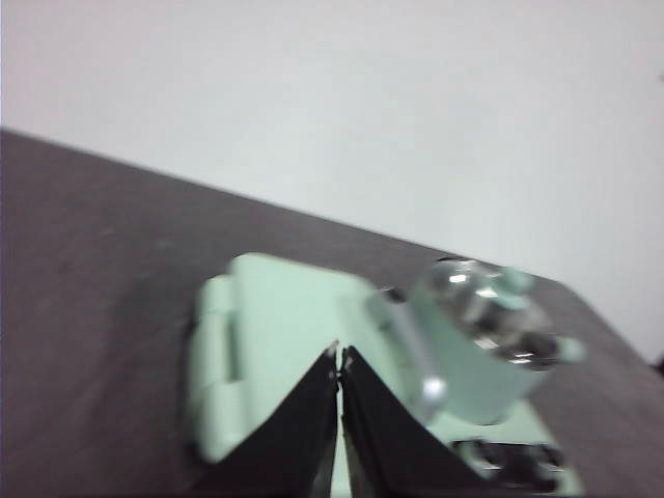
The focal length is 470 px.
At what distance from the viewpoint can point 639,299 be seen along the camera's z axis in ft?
4.297

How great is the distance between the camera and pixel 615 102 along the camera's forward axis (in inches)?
35.21

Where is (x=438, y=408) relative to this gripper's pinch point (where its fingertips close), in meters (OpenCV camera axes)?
(0.076, 0.095, 0.248)

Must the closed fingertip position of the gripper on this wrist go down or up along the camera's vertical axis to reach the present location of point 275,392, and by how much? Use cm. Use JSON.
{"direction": "down", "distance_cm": 7.4}

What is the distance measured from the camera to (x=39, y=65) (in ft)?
1.994

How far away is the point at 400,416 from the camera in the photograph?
0.085 m

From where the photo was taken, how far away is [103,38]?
611mm

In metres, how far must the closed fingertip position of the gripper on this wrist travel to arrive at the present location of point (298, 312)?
0.311

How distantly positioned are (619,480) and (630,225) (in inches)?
28.20

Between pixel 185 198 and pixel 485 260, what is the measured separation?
66.2cm

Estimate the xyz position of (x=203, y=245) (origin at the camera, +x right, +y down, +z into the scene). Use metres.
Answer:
(-0.178, -0.005, 0.616)

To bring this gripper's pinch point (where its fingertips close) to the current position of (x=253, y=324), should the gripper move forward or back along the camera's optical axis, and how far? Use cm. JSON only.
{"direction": "forward", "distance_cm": 26.8}

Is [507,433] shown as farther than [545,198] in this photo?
No

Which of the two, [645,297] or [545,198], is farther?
[645,297]

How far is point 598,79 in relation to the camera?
854 mm

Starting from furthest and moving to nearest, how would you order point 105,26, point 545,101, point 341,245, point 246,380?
point 545,101 → point 341,245 → point 105,26 → point 246,380

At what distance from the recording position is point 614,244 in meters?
1.139

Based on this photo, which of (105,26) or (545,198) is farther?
(545,198)

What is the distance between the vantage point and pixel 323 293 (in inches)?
18.70

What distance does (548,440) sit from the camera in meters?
0.492

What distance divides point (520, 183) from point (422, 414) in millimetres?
699

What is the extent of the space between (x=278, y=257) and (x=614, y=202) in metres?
0.805

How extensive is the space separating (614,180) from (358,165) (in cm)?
58.7

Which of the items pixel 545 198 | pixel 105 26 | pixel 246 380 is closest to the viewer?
pixel 246 380

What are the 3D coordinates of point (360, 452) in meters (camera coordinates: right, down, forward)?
(0.004, 0.037, 0.086)

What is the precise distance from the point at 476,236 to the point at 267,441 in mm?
968

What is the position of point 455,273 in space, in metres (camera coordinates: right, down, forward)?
(0.125, 0.026, 0.507)
